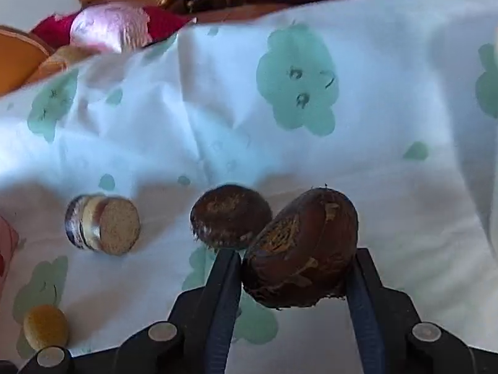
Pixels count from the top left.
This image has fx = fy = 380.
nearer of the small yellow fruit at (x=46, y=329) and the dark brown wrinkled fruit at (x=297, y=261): dark brown wrinkled fruit
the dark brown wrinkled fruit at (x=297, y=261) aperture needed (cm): 2.9
